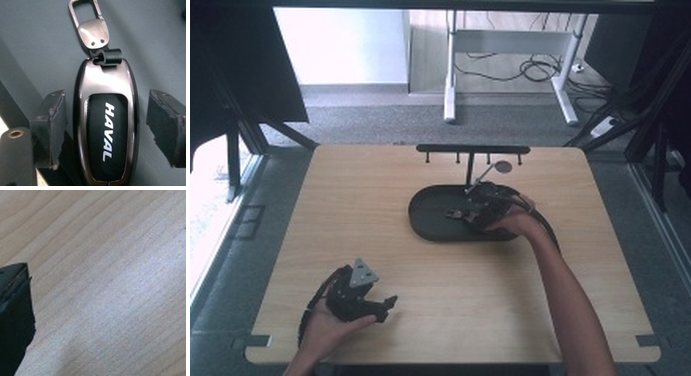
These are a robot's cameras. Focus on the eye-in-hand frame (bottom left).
How far is point 18,346 to the woodgrain desk located at 158,225 in centimeters? Roughly is fine. Tell me briefly. About 10 cm.
What is the range offset of the woodgrain desk located at 158,225 behind point 60,358 in centimeters? Roughly is fine. Tell me briefly. Around 2 cm deeper.
Need the farther of point 146,197 and point 157,344 from the camera. Tell me briefly. Point 146,197, by depth.
Please tell me the depth of point 154,257 as seen from the camera. [centimeters] Roughly is fine. Tell me briefly. About 15 cm from the camera.
distance from camera to point 18,346 in centimeters? Roughly is fine. Tell me briefly. Roughly 10 cm.
Determine whether point 140,352 is located at a distance greater than 20 cm from the camera. Answer yes or no. no
Tell me the distance from the camera to point 60,334. [centimeters] Roughly is fine. Tell me briefly. Roughly 14 cm from the viewpoint.
